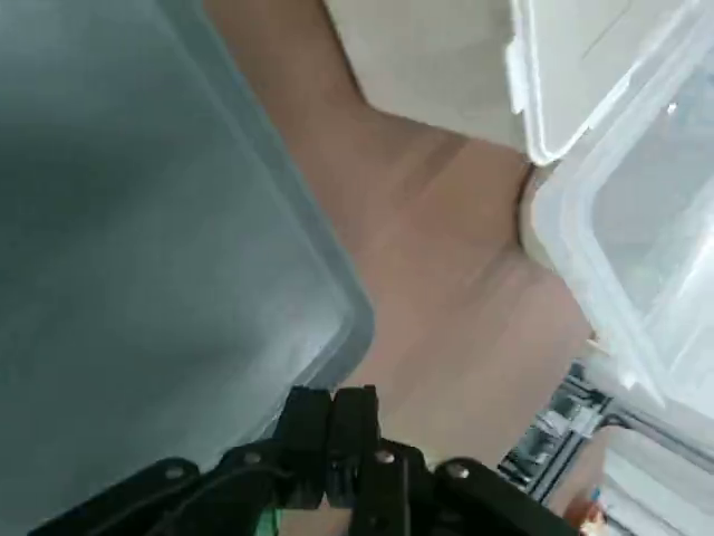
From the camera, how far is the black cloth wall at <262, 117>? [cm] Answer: No black cloth wall visible
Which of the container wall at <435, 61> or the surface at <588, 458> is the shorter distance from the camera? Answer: The container wall at <435, 61>
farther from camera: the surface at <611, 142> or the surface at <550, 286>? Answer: The surface at <550, 286>
